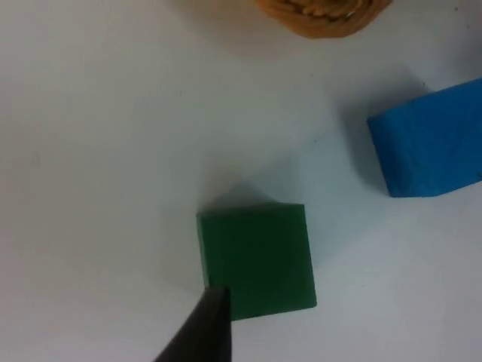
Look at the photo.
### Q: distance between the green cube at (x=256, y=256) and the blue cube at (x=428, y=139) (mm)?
Around 103 millimeters.

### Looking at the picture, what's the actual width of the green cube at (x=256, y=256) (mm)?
50 millimeters or so.

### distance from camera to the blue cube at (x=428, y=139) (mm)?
Estimated at 230 millimeters.

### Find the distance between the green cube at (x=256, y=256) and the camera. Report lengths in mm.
Looks like 215 millimeters.

